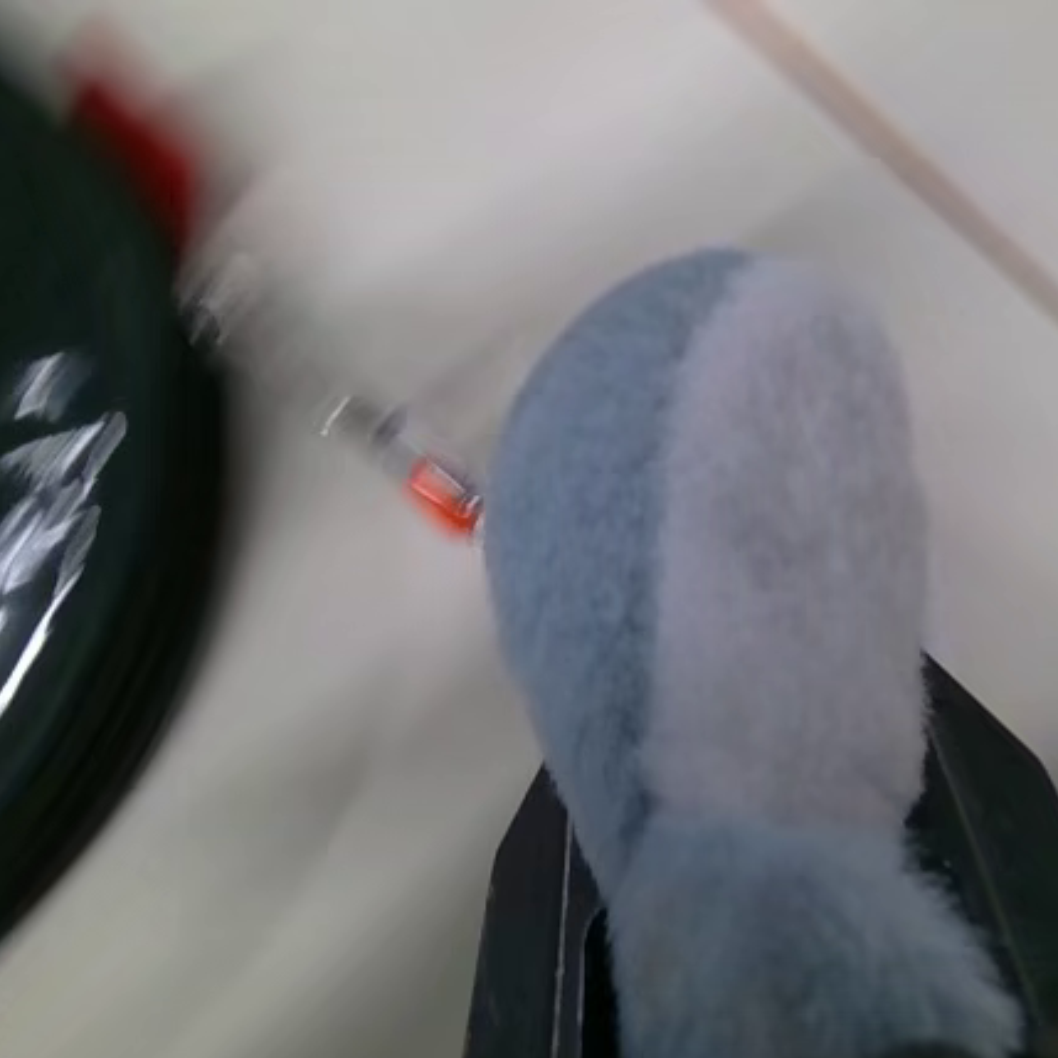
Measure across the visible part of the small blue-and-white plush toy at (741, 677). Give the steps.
Real size ≈ 2.7 cm
Endpoints: (533, 716), (918, 645)
Apparent size = sqrt((918 - 533)^2 + (716 - 645)^2) = 391 px
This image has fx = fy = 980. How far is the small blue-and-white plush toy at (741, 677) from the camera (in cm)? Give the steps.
Depth = focal length * real size / apparent size = 980 * 2.7 / 391 = 6.8 cm
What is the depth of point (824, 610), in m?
0.065
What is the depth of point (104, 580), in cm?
11.1
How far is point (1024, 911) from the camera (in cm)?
6.1
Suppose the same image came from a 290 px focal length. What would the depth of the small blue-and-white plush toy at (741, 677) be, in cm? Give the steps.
Depth = focal length * real size / apparent size = 290 * 2.7 / 391 = 2.0 cm
